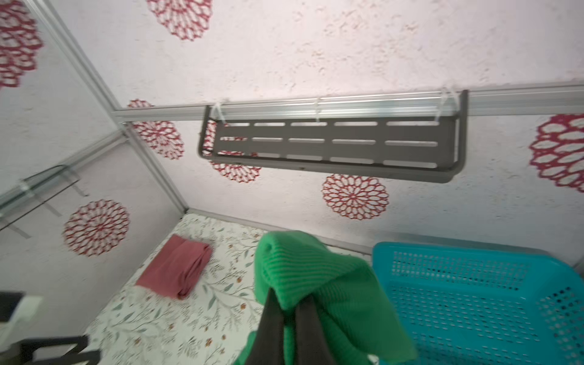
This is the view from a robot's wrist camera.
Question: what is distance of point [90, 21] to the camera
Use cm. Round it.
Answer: 49 centimetres.

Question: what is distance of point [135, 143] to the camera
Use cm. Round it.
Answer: 72 centimetres.

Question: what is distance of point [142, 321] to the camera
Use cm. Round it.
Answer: 58 centimetres.

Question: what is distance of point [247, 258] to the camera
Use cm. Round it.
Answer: 66 centimetres.

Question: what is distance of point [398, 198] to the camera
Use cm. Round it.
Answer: 49 centimetres.

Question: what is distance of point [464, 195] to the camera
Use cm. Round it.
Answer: 42 centimetres.

